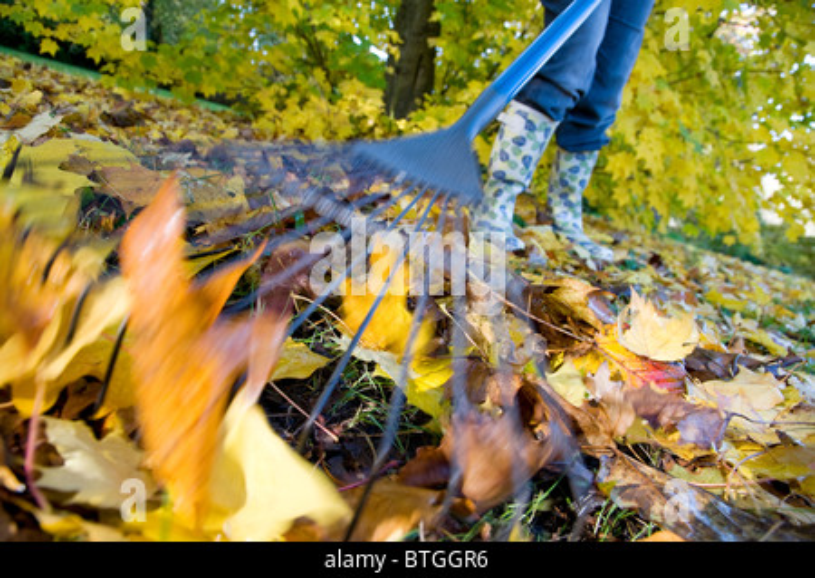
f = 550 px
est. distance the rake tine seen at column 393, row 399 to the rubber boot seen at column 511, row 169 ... 27 in.
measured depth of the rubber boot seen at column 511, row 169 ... 38 in.
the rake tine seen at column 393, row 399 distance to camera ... 15 in.
